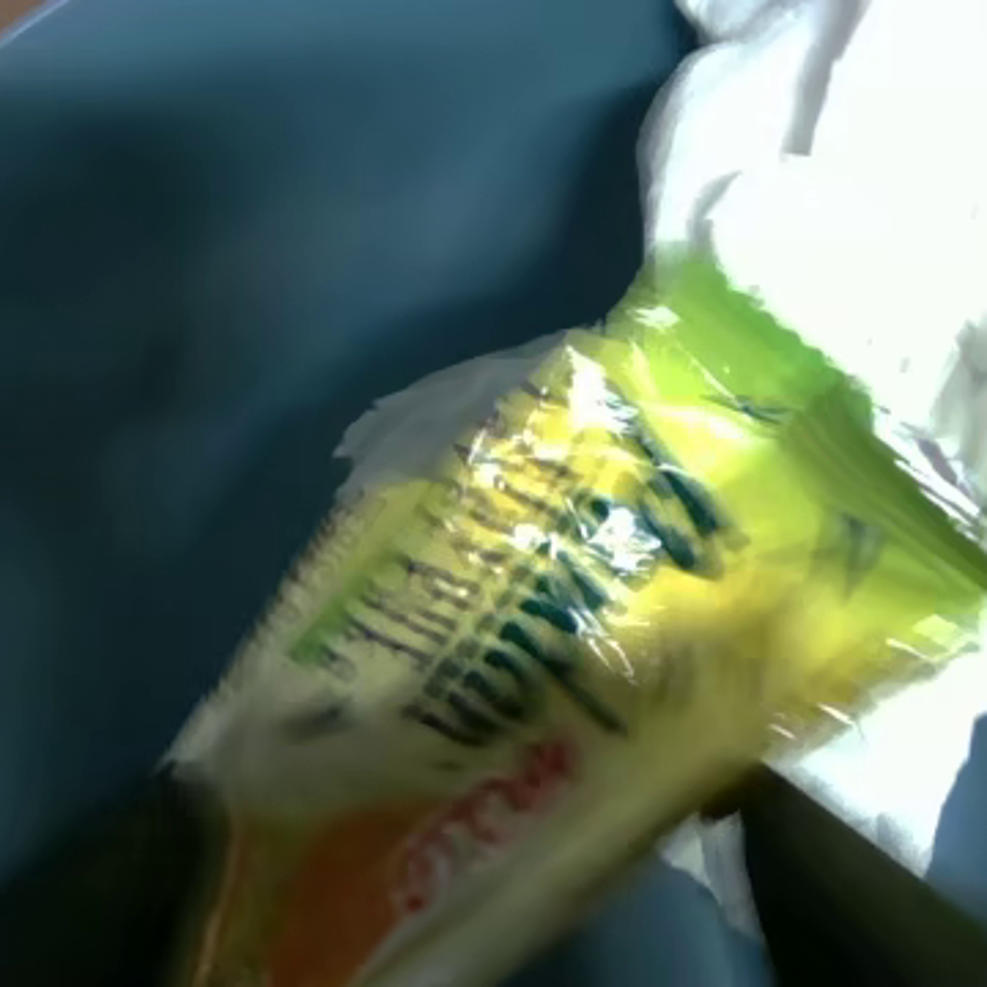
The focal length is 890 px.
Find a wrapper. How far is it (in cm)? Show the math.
Location: (601, 615)
Edges: (214, 881), (880, 412)
Apparent span = √((880 − 214)² + (881 − 412)²) = 815 px
Actual span ≈ 7.6 cm
Depth = focal length × actual span / apparent span = 890 × 7.6 / 815 = 8.3 cm
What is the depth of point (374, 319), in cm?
14.7
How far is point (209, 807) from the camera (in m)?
0.09
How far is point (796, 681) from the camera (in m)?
0.08
